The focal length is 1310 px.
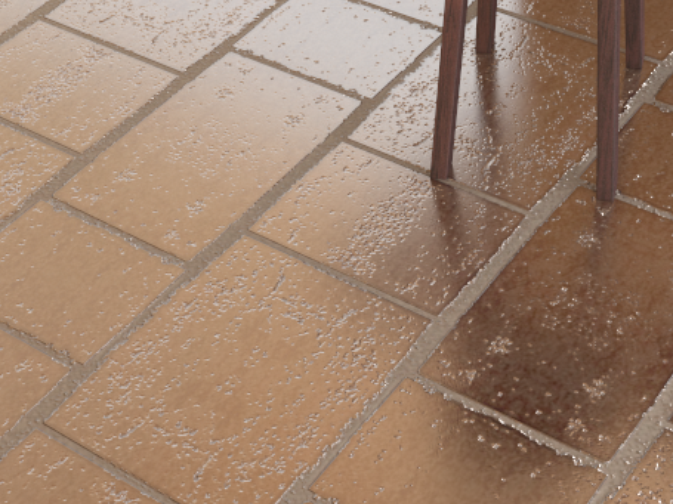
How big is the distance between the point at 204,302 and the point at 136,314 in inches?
4.6

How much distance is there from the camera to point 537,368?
2.06m

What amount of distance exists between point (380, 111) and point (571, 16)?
0.49 meters

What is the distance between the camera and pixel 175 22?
9.34ft

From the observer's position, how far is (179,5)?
9.49ft

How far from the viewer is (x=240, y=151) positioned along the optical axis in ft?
8.25

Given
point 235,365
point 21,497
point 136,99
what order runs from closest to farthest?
point 21,497 < point 235,365 < point 136,99

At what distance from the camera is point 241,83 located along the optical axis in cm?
267

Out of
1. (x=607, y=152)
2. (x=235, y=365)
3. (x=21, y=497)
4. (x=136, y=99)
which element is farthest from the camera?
(x=136, y=99)

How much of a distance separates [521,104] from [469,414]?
0.78 metres

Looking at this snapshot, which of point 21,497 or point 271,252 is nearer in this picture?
point 21,497

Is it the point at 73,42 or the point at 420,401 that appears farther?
the point at 73,42

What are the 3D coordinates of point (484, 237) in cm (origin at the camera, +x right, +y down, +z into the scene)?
(26, -3, 229)

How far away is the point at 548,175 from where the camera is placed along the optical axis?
2391mm

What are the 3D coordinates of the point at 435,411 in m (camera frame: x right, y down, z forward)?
(0.15, 0.25, 2.02)

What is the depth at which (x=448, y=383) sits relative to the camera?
6.74 ft

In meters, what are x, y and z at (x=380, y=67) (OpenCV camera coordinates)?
(0.09, -0.37, 2.67)

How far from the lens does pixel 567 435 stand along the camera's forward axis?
1.96m

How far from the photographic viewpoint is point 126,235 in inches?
93.2

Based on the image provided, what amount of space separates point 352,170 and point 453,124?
0.71 ft

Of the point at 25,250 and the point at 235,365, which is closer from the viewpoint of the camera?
the point at 235,365

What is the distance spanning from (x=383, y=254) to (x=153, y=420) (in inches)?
19.8

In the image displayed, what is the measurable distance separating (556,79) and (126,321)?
3.25 feet
